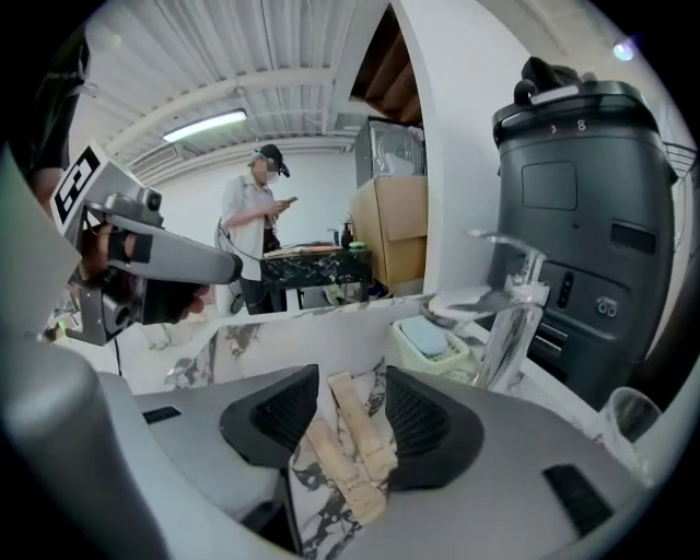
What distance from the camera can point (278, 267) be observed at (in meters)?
0.671

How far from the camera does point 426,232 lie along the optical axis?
0.653 meters

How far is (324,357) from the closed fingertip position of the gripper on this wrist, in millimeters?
234

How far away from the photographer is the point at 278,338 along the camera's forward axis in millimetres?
280

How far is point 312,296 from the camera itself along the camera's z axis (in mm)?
1678

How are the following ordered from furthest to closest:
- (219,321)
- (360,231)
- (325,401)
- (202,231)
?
(202,231), (360,231), (325,401), (219,321)

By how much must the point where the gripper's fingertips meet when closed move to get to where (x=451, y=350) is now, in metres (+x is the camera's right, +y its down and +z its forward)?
(0.154, 0.043, 0.104)

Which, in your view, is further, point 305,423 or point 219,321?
point 219,321

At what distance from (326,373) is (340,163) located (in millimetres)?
3411

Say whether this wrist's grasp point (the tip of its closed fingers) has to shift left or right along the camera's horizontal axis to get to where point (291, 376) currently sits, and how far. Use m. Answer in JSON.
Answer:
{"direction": "left", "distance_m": 0.027}

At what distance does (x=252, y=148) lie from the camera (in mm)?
1940

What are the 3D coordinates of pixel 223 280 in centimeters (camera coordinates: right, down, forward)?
(-9.3, -0.3, 10.4)

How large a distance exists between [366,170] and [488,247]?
1214 millimetres

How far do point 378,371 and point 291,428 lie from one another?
12.74 inches

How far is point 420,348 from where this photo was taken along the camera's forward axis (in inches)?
8.79

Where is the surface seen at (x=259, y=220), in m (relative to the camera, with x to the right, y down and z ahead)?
(-0.549, -0.391, 0.889)

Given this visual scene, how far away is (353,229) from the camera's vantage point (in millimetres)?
1025

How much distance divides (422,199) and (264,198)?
93.6 cm

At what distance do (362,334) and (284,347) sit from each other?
0.498ft

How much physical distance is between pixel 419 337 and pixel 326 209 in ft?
9.972

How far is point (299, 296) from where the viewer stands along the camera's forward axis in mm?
1734

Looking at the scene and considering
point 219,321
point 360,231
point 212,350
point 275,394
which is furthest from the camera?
point 360,231

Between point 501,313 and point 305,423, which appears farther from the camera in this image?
point 501,313

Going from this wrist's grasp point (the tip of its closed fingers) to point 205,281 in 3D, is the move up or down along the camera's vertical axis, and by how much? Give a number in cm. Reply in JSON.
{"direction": "up", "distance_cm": 5.5}

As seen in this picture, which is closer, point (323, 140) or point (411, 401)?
point (411, 401)

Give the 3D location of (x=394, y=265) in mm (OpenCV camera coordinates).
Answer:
(193, -87, 710)

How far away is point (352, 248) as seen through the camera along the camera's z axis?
851 millimetres
